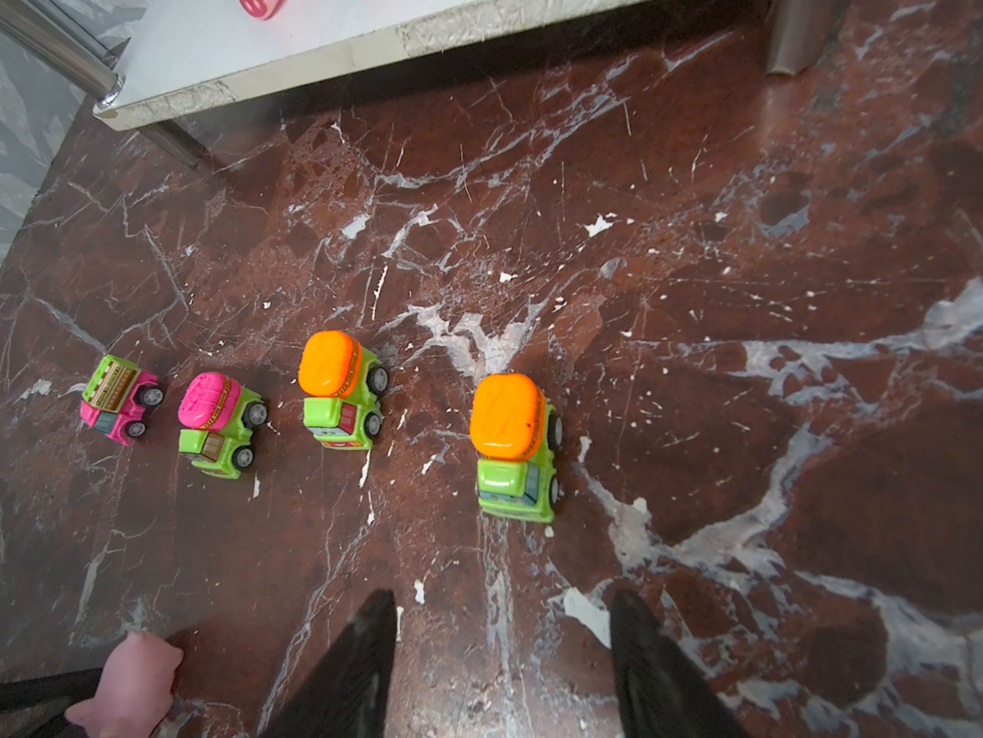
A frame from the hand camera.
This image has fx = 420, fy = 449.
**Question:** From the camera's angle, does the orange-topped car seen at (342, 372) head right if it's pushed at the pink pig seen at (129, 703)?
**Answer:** No

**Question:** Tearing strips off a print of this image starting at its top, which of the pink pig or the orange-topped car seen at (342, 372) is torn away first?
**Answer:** The orange-topped car

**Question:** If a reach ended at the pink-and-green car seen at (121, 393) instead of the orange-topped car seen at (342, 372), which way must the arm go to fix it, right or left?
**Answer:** Right

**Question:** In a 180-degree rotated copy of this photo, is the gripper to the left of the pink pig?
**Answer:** Yes

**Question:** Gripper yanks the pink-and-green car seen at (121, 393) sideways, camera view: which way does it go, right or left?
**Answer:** Right

